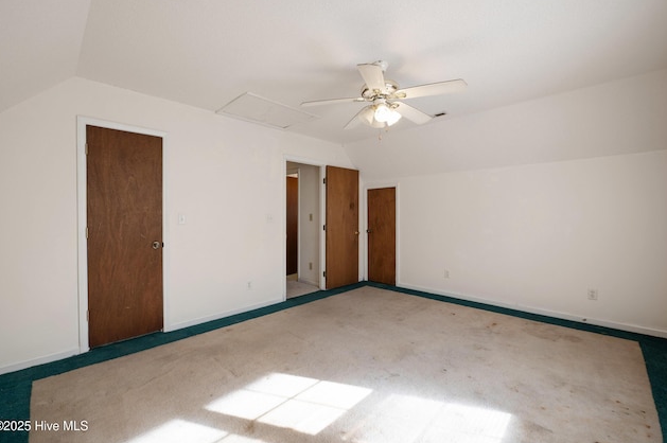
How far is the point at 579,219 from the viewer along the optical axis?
3.52 meters

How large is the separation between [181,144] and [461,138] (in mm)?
3516

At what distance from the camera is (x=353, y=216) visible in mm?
5408

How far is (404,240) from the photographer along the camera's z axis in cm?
514

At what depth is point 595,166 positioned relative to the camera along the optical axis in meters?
3.41

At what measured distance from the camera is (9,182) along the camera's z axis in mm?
2304

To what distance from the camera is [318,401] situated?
202 cm

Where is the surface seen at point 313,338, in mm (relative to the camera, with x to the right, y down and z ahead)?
(-207, 1212, 3008)

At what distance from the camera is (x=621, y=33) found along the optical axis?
1.95m

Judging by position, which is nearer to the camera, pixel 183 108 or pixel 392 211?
pixel 183 108

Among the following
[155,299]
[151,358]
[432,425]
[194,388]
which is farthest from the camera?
[155,299]

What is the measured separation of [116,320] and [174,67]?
247cm

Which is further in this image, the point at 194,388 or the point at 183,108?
the point at 183,108

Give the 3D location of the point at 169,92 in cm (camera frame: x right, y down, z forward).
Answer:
(-168, -132, 296)

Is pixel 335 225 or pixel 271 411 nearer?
pixel 271 411

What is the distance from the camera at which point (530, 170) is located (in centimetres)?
384

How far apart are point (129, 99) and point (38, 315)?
2.12 m

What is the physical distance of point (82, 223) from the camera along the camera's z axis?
2.64 meters

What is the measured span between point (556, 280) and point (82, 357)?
520cm

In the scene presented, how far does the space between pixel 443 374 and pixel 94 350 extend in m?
3.15

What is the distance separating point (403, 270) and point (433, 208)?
1.22 meters

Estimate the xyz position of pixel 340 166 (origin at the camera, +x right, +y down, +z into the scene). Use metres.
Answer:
(0.13, -0.97, 5.13)

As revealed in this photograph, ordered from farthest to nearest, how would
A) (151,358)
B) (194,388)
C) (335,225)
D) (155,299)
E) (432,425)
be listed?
1. (335,225)
2. (155,299)
3. (151,358)
4. (194,388)
5. (432,425)
